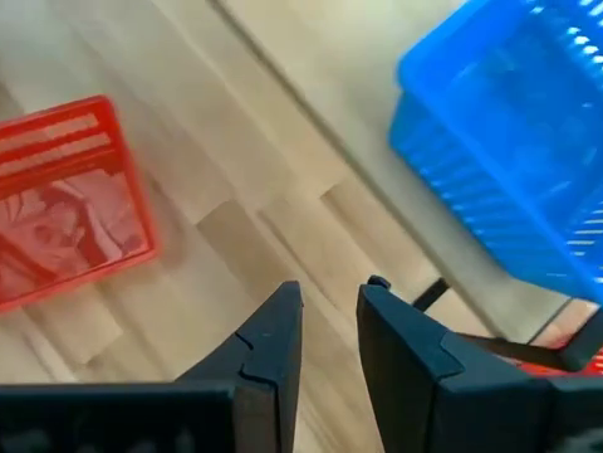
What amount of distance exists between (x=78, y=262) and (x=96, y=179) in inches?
2.51

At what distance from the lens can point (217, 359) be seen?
64 mm

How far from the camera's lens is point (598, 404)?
35 mm

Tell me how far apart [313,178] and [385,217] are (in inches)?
2.67

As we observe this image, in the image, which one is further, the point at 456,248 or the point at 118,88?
the point at 118,88

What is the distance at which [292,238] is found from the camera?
12.81 inches

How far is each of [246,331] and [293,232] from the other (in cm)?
25.2

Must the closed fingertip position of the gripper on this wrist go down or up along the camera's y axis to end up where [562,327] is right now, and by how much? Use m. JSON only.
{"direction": "down", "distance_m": 0.023}

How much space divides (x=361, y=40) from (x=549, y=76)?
101 millimetres

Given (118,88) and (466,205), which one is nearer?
(466,205)

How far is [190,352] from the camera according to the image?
30.0cm

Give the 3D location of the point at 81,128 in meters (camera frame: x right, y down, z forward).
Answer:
(-0.155, -0.068, 0.281)

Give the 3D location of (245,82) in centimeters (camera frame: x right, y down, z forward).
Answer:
(-4.7, -12.0, 33.8)

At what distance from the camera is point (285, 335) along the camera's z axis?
7.3 centimetres

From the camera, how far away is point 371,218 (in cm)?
33.9

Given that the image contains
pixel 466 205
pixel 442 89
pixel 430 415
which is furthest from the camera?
pixel 442 89

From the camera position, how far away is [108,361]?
0.950 feet

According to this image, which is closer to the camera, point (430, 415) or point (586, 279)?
point (430, 415)

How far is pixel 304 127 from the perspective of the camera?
341 millimetres

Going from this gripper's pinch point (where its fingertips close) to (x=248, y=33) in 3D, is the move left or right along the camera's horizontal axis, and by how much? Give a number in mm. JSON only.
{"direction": "left", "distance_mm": 33}

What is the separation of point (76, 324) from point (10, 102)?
177 mm

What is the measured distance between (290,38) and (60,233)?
0.736 feet

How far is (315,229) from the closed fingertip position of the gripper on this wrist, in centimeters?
22.1

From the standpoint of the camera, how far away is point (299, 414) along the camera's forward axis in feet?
1.005

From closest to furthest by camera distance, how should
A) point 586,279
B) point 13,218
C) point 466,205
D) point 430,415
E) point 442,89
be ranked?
1. point 430,415
2. point 586,279
3. point 466,205
4. point 442,89
5. point 13,218

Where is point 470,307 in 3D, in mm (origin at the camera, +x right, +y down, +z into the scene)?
(78, 38, 190)

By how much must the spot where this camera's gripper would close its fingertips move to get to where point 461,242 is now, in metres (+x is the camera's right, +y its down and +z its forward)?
(0.064, -0.012, 0.076)
